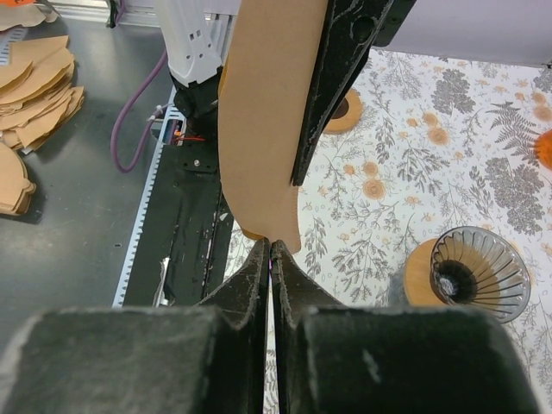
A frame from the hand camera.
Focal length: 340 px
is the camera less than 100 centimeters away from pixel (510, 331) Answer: yes
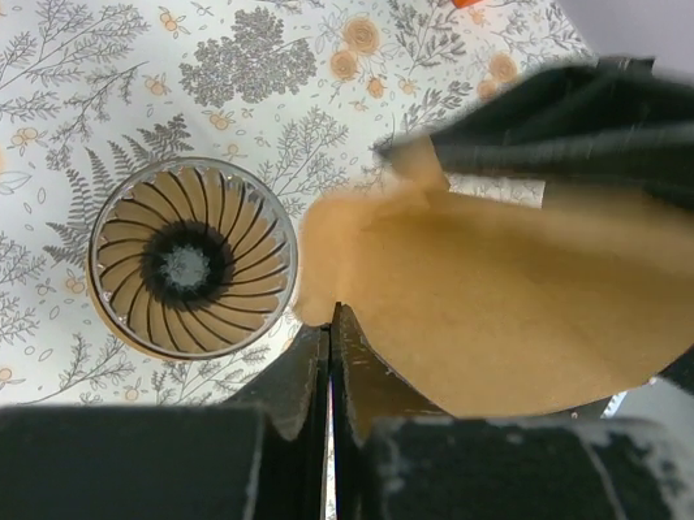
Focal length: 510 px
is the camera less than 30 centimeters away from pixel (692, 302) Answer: yes
